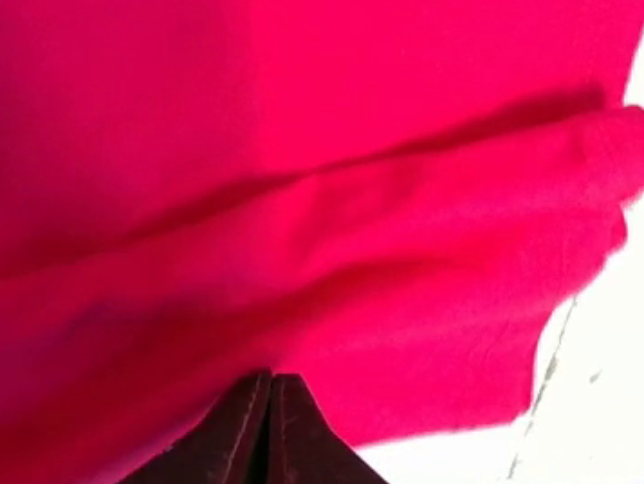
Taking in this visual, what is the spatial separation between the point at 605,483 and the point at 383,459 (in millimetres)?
156

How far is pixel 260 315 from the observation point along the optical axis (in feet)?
0.499

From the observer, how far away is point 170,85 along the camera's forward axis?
0.408 ft

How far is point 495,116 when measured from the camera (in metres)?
0.165

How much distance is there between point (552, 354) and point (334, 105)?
13.3 centimetres

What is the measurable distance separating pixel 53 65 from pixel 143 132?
0.062 ft

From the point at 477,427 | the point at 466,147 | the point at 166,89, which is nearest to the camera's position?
the point at 166,89

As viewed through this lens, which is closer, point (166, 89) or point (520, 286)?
point (166, 89)

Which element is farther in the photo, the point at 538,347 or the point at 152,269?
the point at 538,347

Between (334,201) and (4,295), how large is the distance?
0.222ft

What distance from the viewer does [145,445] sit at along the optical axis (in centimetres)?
14.5

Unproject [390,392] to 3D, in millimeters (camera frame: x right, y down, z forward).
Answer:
(18, 41, 188)

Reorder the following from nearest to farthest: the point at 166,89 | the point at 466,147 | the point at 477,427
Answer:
1. the point at 166,89
2. the point at 466,147
3. the point at 477,427

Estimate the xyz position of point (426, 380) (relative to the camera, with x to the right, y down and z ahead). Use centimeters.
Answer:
(2.8, 3.8, 19.1)

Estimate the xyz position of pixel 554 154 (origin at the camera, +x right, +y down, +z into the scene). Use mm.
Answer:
(54, -20, 166)

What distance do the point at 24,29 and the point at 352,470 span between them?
0.081m

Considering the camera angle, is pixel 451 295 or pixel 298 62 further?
pixel 451 295

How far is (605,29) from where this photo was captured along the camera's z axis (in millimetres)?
166

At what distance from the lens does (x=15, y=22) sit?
4.20 inches

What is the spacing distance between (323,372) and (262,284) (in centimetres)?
3.4

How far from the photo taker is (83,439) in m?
0.140

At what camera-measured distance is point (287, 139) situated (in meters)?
0.142

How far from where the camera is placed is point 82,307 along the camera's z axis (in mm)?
132
